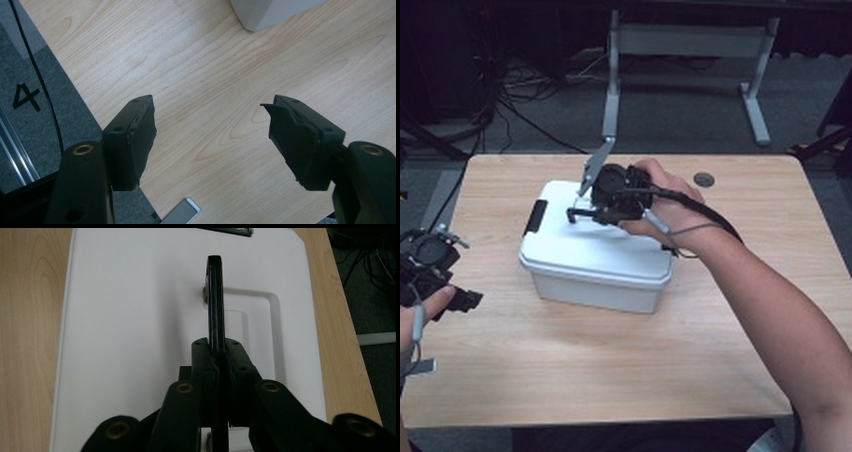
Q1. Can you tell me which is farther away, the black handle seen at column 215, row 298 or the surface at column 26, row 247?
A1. The surface at column 26, row 247

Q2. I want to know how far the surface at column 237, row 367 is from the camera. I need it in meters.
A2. 0.078 m

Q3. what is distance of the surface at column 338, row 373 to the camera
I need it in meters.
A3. 0.340 m

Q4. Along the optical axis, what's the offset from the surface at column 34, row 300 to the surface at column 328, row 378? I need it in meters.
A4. 0.093 m

